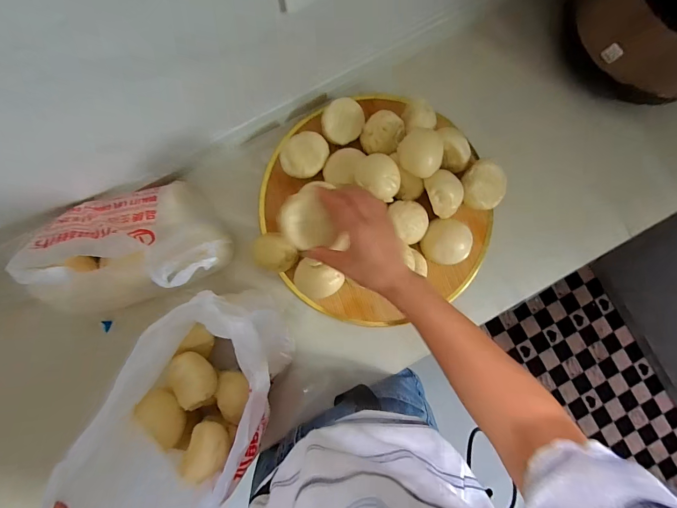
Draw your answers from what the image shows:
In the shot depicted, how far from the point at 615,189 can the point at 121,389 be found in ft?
2.797

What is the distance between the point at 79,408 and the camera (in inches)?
25.00

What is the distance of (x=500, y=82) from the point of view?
65.6 cm

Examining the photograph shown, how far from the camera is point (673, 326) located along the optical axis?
136.3 cm

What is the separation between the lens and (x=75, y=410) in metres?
0.632

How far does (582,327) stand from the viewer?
4.679ft

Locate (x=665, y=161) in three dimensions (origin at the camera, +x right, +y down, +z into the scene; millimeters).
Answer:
(589, -167, 601)

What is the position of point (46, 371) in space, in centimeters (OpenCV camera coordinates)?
(-54.1, 21.8, 61.9)

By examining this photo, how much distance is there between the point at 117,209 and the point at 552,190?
760 millimetres

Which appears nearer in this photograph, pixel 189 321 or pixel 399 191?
pixel 189 321

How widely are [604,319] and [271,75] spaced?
162.6 cm

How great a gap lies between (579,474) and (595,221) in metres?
0.535

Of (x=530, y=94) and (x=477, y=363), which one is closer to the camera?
(x=477, y=363)

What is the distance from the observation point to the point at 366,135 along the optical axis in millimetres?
557

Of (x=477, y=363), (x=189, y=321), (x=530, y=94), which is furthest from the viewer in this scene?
(x=530, y=94)

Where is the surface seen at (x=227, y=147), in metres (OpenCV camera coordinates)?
(-0.191, -0.184, 0.578)

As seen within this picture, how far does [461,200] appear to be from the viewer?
551 millimetres

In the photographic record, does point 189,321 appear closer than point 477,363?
No

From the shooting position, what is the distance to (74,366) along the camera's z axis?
629mm

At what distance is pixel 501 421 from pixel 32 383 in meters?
0.776

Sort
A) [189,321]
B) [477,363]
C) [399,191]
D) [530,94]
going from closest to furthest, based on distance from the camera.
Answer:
[477,363]
[189,321]
[399,191]
[530,94]

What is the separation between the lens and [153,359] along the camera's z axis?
0.451 m

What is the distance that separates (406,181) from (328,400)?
40.7 centimetres
